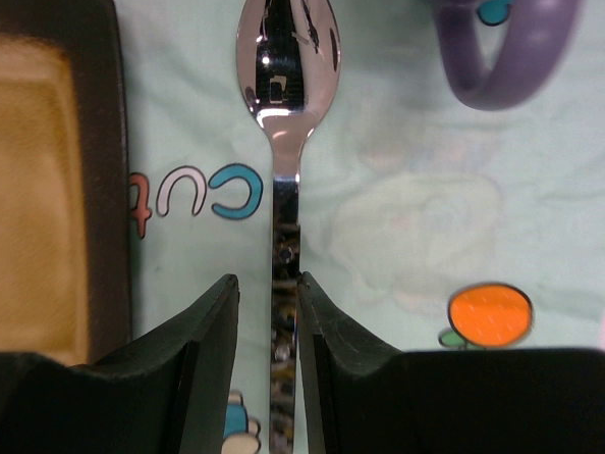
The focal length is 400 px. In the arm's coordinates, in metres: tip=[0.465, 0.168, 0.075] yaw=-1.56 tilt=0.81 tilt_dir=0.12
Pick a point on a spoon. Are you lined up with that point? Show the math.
Spoon: pixel (289, 39)
Spot straight below the gripper: (276, 268)
Offset right in the image ≈ 0.008 m
Offset up in the image ≈ 0.091 m
Image right, in the arm's axes = (cos(yaw), sin(yaw)) = (cos(-1.56), sin(-1.56)) = (0.011, -1.000)
Image up, in the arm's axes = (-sin(yaw), cos(yaw)) = (1.000, 0.011)
Move = offset right × image right + offset up × image up = 0.008 × (0.011, -1.000) + 0.091 × (1.000, 0.011) = (0.091, -0.007) m
New position = tip + move = (0.465, 0.168) + (0.091, -0.007) = (0.556, 0.161) m
Distance to move = √(0.091² + (-0.007)²) = 0.091 m
Lined up (within 0.02 m)? 0.091 ≥ 0.02, so no
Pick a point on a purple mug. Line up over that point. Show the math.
Purple mug: pixel (545, 10)
Spot straight below the gripper: (276, 268)
Offset right in the image ≈ 0.069 m
Offset up in the image ≈ 0.069 m
Image right, in the arm's axes = (cos(yaw), sin(yaw)) = (cos(-1.56), sin(-1.56)) = (0.011, -1.000)
Image up, in the arm's axes = (-sin(yaw), cos(yaw)) = (1.000, 0.011)
Move = offset right × image right + offset up × image up = 0.069 × (0.011, -1.000) + 0.069 × (1.000, 0.011) = (0.070, -0.068) m
New position = tip + move = (0.465, 0.168) + (0.070, -0.068) = (0.535, 0.100) m
Distance to move = √(0.070² + (-0.068)²) = 0.098 m
Lined up before moving (within 0.02 m)? 0.098 ≥ 0.02, so no
